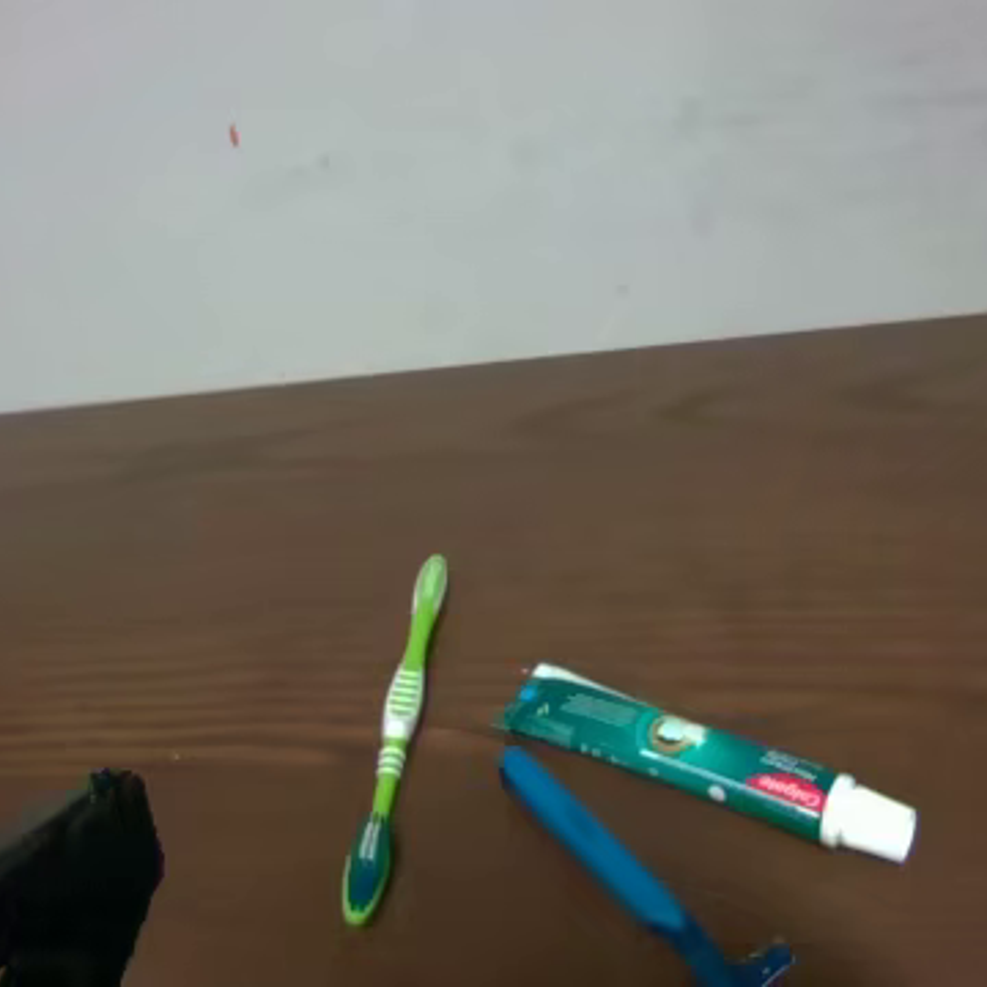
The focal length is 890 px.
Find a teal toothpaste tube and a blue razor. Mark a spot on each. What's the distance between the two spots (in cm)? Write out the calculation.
Teal toothpaste tube: pixel (568, 711), depth ≈ 31.6 cm
Blue razor: pixel (527, 780), depth ≈ 29.2 cm
Gap in the image plane ≈ 2.2 cm
Depth gap = 31.6 - 29.2 = 2.4 cm
Total distance = √(gap in the image plane² + depth gap²) = √(2.2² + 2.4²) = 3.3 cm
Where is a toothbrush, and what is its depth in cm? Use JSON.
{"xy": [368, 859], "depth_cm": 27.5}
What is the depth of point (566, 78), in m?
0.514
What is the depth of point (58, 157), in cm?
53.6
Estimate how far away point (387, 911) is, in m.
0.269
